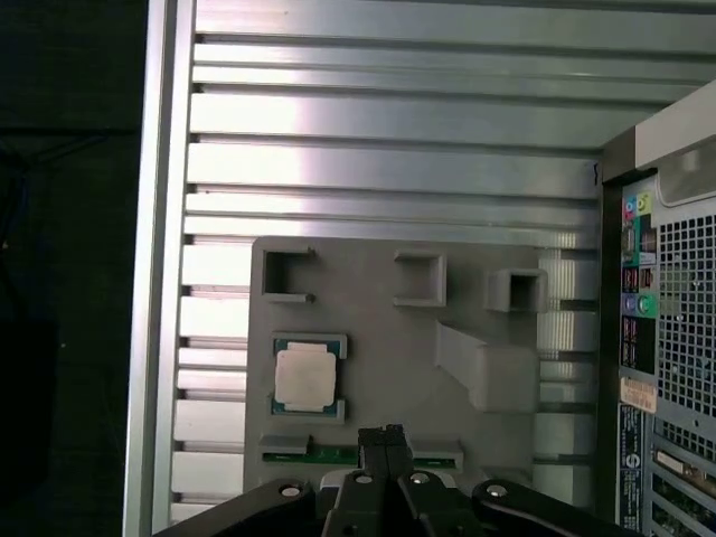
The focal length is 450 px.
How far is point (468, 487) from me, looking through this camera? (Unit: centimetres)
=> About 33.2 cm
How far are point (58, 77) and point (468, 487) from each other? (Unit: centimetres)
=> About 141.0 cm
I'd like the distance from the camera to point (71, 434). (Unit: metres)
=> About 1.173 m
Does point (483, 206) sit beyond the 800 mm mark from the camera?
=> No
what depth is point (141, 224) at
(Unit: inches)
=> About 13.5 in
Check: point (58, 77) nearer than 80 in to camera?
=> Yes
